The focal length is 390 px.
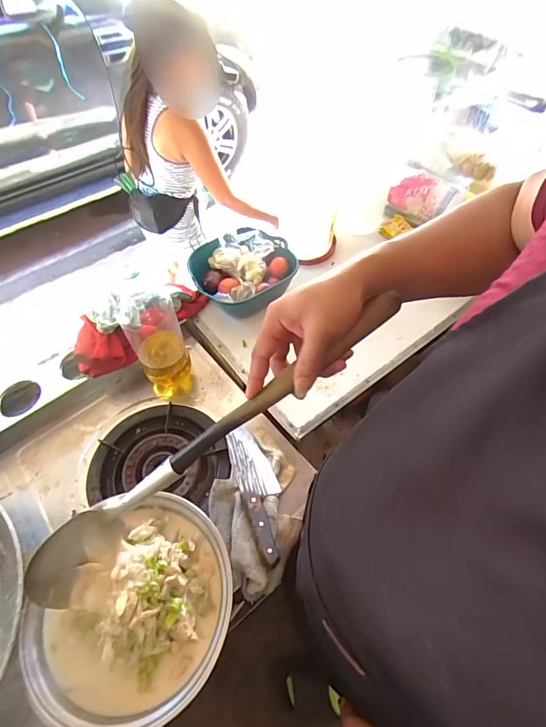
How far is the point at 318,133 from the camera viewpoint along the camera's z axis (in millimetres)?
1133

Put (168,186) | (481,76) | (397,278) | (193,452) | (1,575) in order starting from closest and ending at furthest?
(397,278), (193,452), (1,575), (481,76), (168,186)

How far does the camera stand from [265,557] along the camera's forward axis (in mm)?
582

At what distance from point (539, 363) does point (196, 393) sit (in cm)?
67.1

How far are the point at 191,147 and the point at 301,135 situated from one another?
0.382 m

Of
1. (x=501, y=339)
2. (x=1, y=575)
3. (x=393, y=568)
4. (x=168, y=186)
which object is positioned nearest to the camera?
(x=501, y=339)

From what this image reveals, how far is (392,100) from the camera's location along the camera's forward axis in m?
0.991

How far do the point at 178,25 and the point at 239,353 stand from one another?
7.107 ft

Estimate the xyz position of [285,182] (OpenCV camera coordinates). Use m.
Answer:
(0.044, -0.653, 1.420)

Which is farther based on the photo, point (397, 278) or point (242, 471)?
point (242, 471)

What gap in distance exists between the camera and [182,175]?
1421 mm

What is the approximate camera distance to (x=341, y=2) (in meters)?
0.593

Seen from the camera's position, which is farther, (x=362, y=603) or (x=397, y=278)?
(x=397, y=278)

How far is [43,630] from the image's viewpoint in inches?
20.64

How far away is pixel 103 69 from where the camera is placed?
2.201 meters

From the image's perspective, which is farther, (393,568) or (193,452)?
(193,452)

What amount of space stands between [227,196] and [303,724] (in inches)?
67.86

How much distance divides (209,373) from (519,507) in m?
0.680

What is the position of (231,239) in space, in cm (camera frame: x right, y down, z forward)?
(-9.1, -27.2, 86.0)

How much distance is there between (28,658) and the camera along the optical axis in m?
0.496

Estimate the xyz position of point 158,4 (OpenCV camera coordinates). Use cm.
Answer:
(-55.8, -176.1, 192.3)

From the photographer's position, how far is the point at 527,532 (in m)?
0.200

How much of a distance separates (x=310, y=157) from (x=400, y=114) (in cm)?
29.0
